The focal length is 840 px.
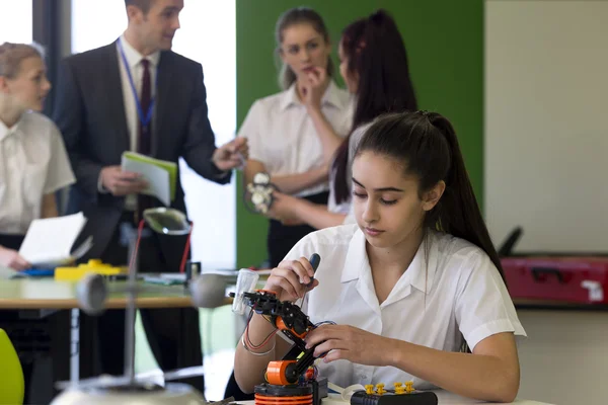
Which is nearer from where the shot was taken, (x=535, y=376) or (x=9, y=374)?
(x=9, y=374)

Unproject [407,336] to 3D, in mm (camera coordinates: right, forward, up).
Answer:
(236, 1896, -305)

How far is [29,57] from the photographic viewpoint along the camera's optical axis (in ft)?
14.3

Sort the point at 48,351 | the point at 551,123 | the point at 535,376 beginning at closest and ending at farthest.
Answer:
the point at 48,351
the point at 535,376
the point at 551,123

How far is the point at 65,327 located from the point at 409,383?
1954 mm

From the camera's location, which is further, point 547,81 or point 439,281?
point 547,81

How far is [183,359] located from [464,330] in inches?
65.5

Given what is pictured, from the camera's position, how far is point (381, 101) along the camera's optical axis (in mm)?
4043

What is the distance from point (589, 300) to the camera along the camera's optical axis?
4547 millimetres

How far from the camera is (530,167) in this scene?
5348 mm

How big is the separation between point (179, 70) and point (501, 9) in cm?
215

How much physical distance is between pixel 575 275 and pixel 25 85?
310 cm

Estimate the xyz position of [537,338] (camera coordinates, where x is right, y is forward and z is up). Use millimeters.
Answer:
(1263, 4516, -737)

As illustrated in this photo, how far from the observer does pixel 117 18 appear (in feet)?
14.5

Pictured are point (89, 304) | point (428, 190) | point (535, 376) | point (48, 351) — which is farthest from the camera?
point (535, 376)

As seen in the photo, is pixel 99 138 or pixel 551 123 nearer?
pixel 99 138

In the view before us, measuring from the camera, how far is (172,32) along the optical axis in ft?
14.7

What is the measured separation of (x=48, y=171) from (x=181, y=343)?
154 centimetres

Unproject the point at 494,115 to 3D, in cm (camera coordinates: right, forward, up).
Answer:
(121, 530, 55)

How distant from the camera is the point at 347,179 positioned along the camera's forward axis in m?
4.07

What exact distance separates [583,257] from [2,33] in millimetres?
3505

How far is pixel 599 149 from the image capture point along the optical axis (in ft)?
17.2

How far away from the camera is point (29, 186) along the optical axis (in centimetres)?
429
